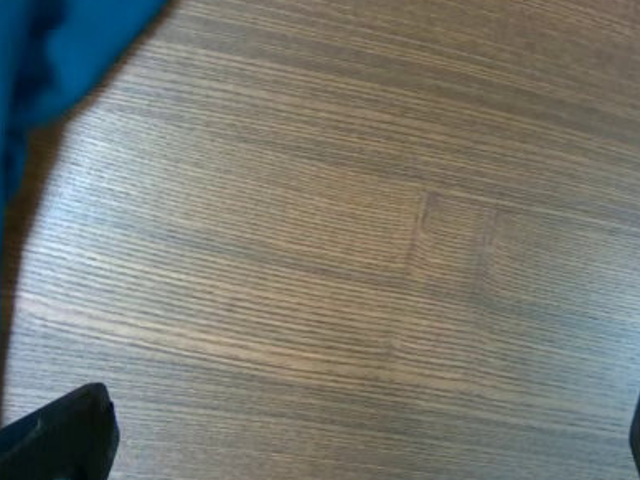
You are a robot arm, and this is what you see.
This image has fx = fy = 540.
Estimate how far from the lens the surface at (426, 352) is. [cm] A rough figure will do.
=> 26 centimeters
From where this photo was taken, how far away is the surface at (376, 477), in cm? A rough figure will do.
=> 26 centimeters
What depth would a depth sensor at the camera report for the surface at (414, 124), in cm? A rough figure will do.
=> 26 centimeters
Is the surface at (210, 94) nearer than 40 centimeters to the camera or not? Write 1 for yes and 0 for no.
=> 1
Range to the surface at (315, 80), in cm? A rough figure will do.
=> 25 centimeters
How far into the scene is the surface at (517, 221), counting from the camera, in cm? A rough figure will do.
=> 26 centimeters
